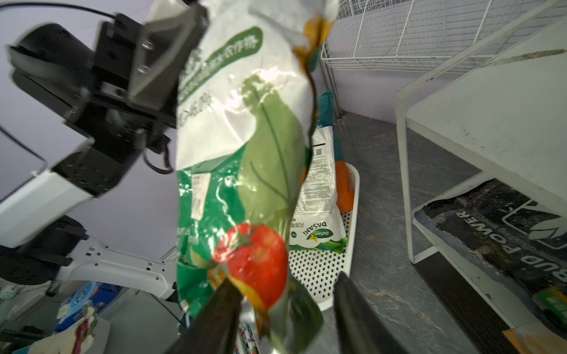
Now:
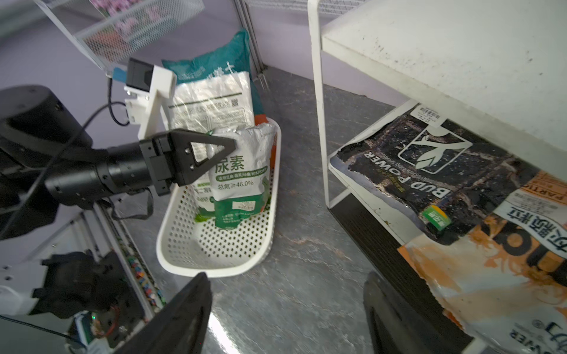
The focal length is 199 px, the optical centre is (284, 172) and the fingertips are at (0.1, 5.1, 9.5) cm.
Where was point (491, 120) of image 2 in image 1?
out of view
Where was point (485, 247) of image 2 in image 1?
out of view
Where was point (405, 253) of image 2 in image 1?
[515, 340]
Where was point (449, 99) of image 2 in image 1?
[543, 192]
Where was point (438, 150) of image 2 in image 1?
[562, 220]
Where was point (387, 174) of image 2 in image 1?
[487, 240]
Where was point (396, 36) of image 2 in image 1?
[483, 121]
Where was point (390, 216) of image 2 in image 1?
[493, 289]
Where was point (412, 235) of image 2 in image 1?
[525, 320]
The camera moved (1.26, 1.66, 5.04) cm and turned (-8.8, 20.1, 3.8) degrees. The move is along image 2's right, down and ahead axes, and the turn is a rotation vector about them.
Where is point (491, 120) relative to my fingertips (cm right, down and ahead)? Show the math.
Match in image 1: out of view, so can't triangulate
Estimated depth ≈ 9.1 cm
Right of the camera ≈ 9.5 cm
Down from the camera ≈ -2.2 cm
Offset = (right, down, depth) - fingertips = (9.5, -2.2, 9.1) - (0.1, 5.1, 9.5) = (9.4, -7.3, -0.4) cm
Between the fingers? no
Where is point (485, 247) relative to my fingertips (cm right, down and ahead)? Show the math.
Match in image 1: out of view, so can't triangulate
Estimated depth ≈ 17.3 cm
Right of the camera ≈ 17.4 cm
Down from the camera ≈ 6.2 cm
Offset = (right, down, depth) - fingertips = (17.4, 6.2, 17.3) - (0.1, 5.1, 9.5) = (17.3, 1.1, 7.8) cm
Between the fingers? no
